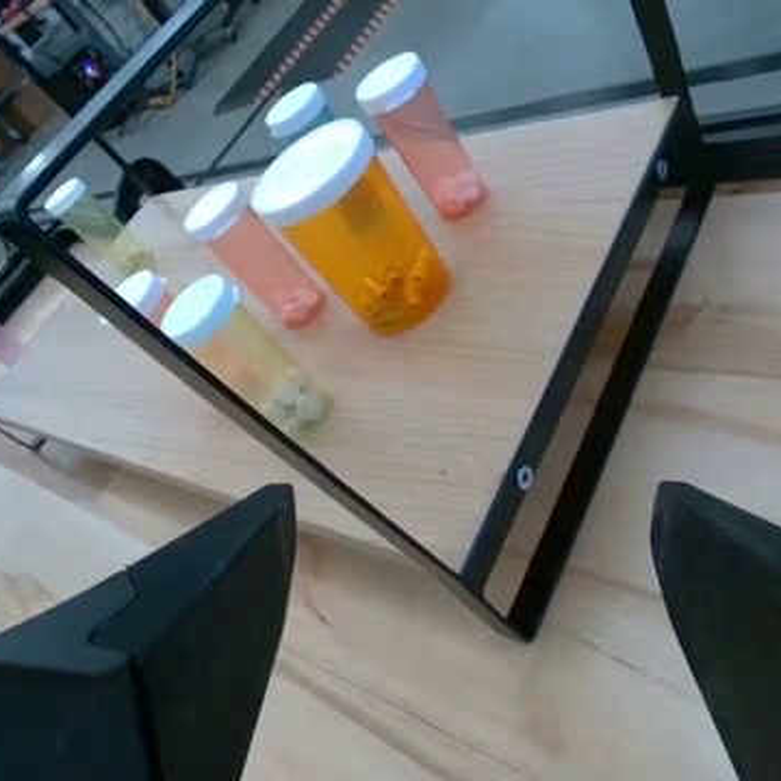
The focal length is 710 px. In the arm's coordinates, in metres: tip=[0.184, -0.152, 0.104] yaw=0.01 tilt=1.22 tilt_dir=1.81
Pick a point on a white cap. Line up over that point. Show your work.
White cap: at (313, 172)
Going straight down, the gripper lands at: (679, 742)
Offset right in the image ≈ -0.039 m
Offset up in the image ≈ 0.141 m
Image right, in the arm's axes = (cos(yaw), sin(yaw)) = (cos(0.01), sin(0.01)) = (1.000, 0.010)
Image up, in the arm's axes = (-sin(yaw), cos(yaw)) = (-0.010, 1.000)
Move = offset right × image right + offset up × image up = -0.039 × (1.000, 0.010) + 0.141 × (-0.010, 1.000) = (-0.040, 0.141) m
New position = tip + move = (0.184, -0.152) + (-0.040, 0.141) = (0.144, -0.011) m
Distance to move = √((-0.040)² + 0.141²) = 0.147 m
Lined up already (within 0.02 m)? 0.147 ≥ 0.02, so no
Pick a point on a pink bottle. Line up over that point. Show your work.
Pink bottle: at (395, 96)
Going straight down, the gripper lands at: (679, 742)
Offset right in the image ≈ -0.013 m
Offset up in the image ≈ 0.183 m
Image right, in the arm's axes = (cos(yaw), sin(yaw)) = (cos(0.01), sin(0.01)) = (1.000, 0.010)
Image up, in the arm's axes = (-sin(yaw), cos(yaw)) = (-0.010, 1.000)
Move = offset right × image right + offset up × image up = -0.013 × (1.000, 0.010) + 0.183 × (-0.010, 1.000) = (-0.015, 0.183) m
New position = tip + move = (0.184, -0.152) + (-0.015, 0.183) = (0.169, 0.031) m
Distance to move = √((-0.015)² + 0.183²) = 0.184 m
Lined up already (within 0.02 m)? 0.184 ≥ 0.02, so no
